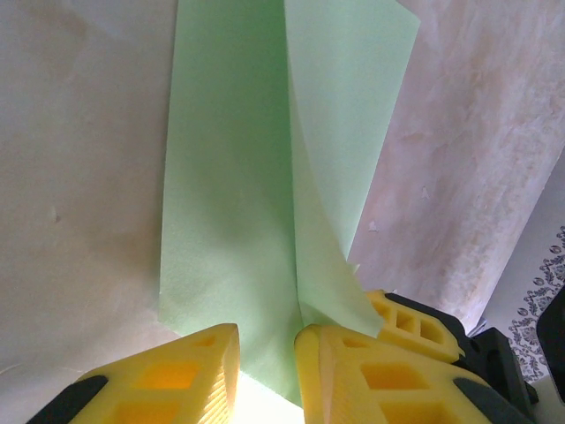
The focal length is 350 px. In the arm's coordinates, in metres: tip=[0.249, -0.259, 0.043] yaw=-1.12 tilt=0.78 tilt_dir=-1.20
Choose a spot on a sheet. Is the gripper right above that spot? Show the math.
Sheet: pixel (230, 177)
Where the gripper would land: (216, 289)
Offset right in the picture ≈ 0.008 m
Offset up in the picture ≈ 0.036 m
Picture right, in the arm's axes = (cos(yaw), sin(yaw)) = (cos(-1.12), sin(-1.12)) = (0.436, -0.900)
Picture up, in the arm's axes = (-sin(yaw), cos(yaw)) = (0.900, 0.436)
Move = offset right · picture right + offset up · picture up = 0.008 · (0.436, -0.900) + 0.036 · (0.900, 0.436) = (0.036, 0.008) m
New position = tip + move = (0.249, -0.259) + (0.036, 0.008) = (0.285, -0.251) m
Length of the move = √(0.036² + 0.008²) = 0.037 m
Lined up (within 0.02 m)? 0.037 ≥ 0.02, so no
